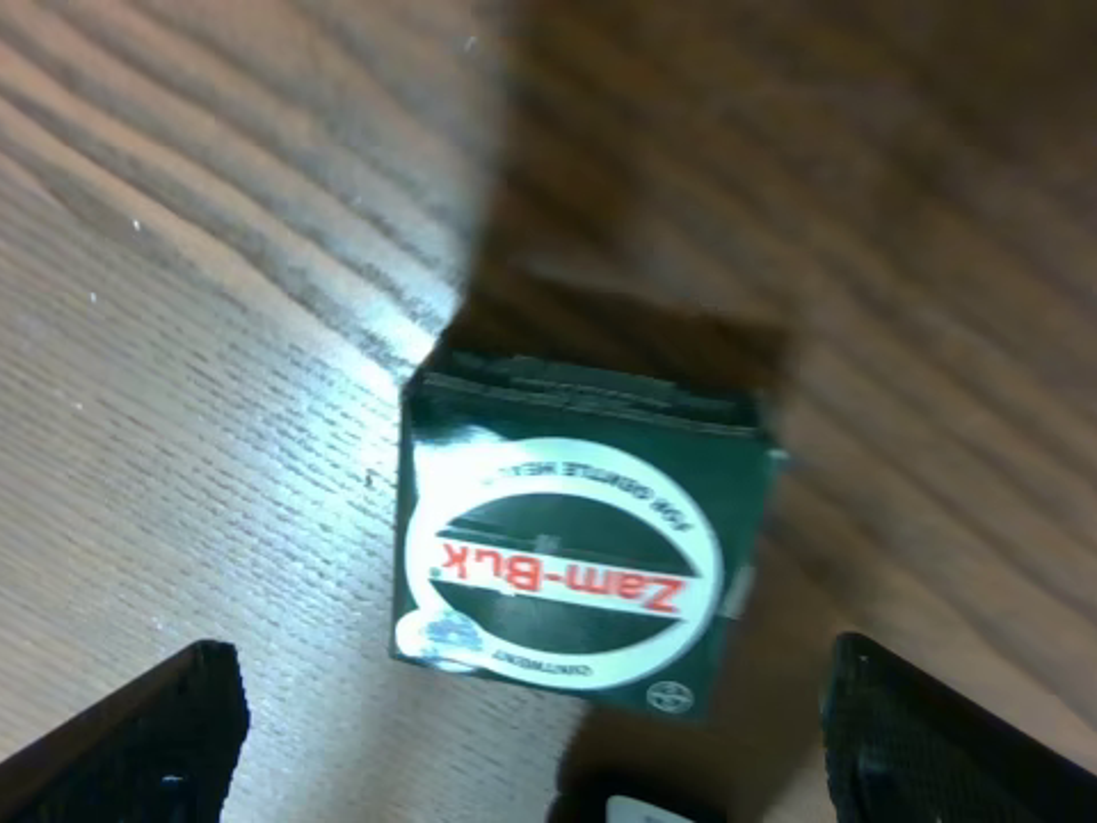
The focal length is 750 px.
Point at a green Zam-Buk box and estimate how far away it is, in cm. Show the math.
Location: (574, 549)
Edges: (399, 499), (750, 564)
Size in pixels = sqrt((750 - 399)**2 + (564 - 499)**2) = 357 px
Physical size ~ 6.1 cm
Distance from the camera = focal length * physical size / size in pixels = 750 * 6.1 / 357 = 12.8 cm
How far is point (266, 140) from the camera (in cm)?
13.2
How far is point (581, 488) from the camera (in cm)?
12.3
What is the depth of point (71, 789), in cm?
6.1
